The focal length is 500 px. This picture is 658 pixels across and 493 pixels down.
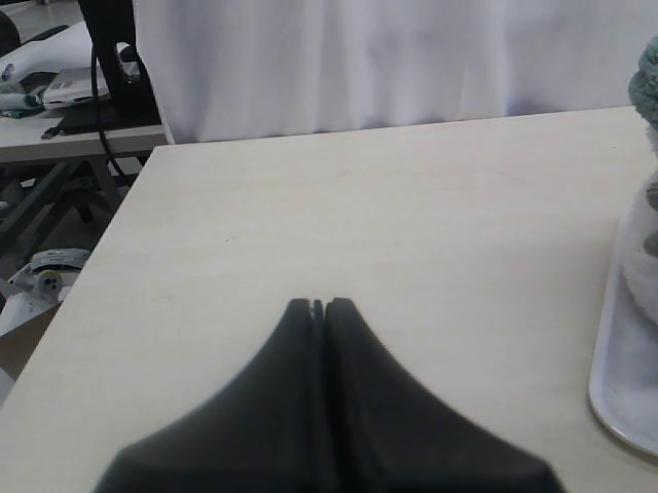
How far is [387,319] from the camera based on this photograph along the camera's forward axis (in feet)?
1.149

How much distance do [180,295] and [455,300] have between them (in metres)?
0.204

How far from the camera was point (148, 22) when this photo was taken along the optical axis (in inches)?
18.49

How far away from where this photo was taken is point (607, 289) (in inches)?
14.19

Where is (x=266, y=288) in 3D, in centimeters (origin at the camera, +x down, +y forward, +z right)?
(4.9, 38.5, -4.6)

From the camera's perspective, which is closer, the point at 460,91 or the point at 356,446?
the point at 356,446

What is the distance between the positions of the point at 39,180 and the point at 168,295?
51.3 centimetres

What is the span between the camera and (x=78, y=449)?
11.14 inches

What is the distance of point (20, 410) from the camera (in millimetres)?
307

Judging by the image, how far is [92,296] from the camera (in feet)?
1.279

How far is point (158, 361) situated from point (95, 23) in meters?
0.352

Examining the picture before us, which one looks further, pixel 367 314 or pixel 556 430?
pixel 367 314

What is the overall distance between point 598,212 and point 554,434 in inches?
9.45

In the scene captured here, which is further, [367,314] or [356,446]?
[367,314]

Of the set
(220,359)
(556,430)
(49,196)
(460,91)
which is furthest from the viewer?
(49,196)

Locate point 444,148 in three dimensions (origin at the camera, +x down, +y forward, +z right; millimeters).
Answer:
(-84, 565, 131)

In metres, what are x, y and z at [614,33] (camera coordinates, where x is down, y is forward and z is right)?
(-0.215, 0.579, 0.325)

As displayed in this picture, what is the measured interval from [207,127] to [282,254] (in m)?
0.215

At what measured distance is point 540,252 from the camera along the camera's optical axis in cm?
40.2

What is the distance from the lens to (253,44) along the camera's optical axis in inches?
20.01

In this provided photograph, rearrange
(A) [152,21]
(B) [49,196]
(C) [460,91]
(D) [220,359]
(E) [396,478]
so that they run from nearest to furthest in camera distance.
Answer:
(E) [396,478] < (D) [220,359] < (A) [152,21] < (C) [460,91] < (B) [49,196]

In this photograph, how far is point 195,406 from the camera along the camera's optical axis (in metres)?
0.301

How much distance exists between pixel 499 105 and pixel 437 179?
6.65 inches
